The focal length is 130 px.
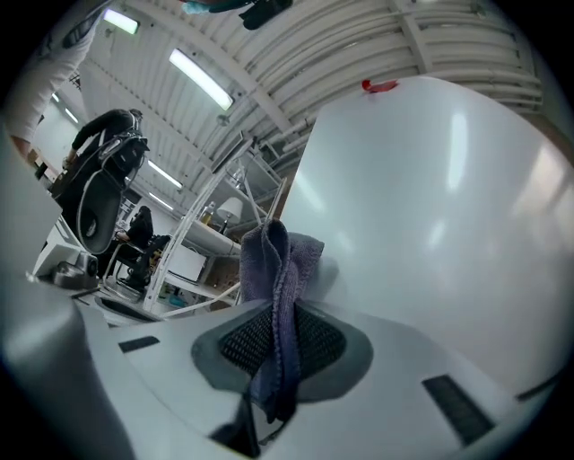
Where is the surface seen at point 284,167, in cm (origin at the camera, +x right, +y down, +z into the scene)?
(-0.6, -104.4, 202.9)

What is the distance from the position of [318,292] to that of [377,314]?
0.050 m

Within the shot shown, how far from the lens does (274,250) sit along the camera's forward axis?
110 millimetres

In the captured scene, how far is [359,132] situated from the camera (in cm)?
20.7

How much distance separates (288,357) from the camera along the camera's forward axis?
0.084m

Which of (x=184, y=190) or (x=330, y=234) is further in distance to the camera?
(x=184, y=190)

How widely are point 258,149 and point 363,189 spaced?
2174 mm

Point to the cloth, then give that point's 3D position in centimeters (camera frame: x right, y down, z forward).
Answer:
(274, 270), at (-0.8, 3.1, 10.8)

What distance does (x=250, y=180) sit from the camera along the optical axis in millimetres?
1530

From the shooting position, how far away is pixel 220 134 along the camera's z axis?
6.724 ft

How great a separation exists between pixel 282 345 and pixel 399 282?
0.099m

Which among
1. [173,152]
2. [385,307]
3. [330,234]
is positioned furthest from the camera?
[173,152]

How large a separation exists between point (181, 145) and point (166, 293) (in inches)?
111.53

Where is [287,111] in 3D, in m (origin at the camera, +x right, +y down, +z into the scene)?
(0.033, -1.724, 1.546)

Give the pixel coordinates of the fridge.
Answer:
(431, 198)

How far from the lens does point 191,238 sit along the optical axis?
123.1 cm

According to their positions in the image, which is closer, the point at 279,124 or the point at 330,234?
the point at 330,234

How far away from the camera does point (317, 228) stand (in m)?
0.151

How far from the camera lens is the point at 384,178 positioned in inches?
5.03
